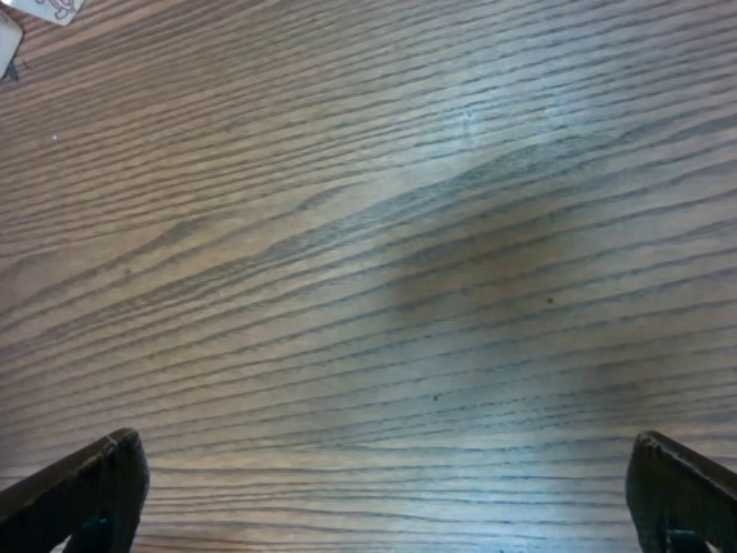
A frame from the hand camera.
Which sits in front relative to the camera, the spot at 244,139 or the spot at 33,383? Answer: The spot at 244,139
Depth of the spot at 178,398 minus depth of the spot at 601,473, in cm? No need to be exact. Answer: 5 cm
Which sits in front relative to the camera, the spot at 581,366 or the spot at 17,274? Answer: The spot at 581,366
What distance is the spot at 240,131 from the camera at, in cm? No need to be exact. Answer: 22 cm
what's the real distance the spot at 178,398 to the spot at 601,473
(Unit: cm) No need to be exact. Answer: 20 cm
